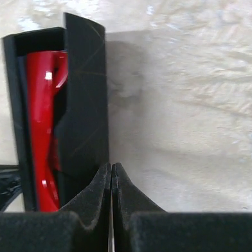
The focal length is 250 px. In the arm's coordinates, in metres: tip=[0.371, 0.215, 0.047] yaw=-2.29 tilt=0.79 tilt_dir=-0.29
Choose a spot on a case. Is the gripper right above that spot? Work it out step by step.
Case: at (87, 92)
Where the gripper would land: (130, 155)
Error right in the image ≈ -0.017 m
Error up in the image ≈ 0.044 m
Image right, in the arm's axes = (cos(yaw), sin(yaw)) = (cos(-2.29), sin(-2.29)) = (-0.659, -0.752)
Image up, in the arm's axes = (-sin(yaw), cos(yaw)) = (0.752, -0.659)
Move = error right * image right + error up * image up = -0.017 * (-0.659, -0.752) + 0.044 * (0.752, -0.659) = (0.044, -0.016) m
New position = tip + move = (0.371, 0.215) + (0.044, -0.016) = (0.415, 0.199) m
Length of the move = sqrt(0.044^2 + (-0.016)^2) = 0.047 m
Lined up (within 0.02 m)? 0.047 >= 0.02, so no
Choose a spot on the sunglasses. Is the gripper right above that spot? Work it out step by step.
Sunglasses: at (41, 112)
Where the gripper would land: (130, 155)
Error right in the image ≈ -0.050 m
Error up in the image ≈ 0.032 m
Image right, in the arm's axes = (cos(yaw), sin(yaw)) = (cos(-2.29), sin(-2.29)) = (-0.659, -0.752)
Image up, in the arm's axes = (-sin(yaw), cos(yaw)) = (0.752, -0.659)
Move = error right * image right + error up * image up = -0.050 * (-0.659, -0.752) + 0.032 * (0.752, -0.659) = (0.057, 0.017) m
New position = tip + move = (0.371, 0.215) + (0.057, 0.017) = (0.428, 0.232) m
Length of the move = sqrt(0.057^2 + 0.017^2) = 0.059 m
Lined up (within 0.02 m)? 0.059 >= 0.02, so no
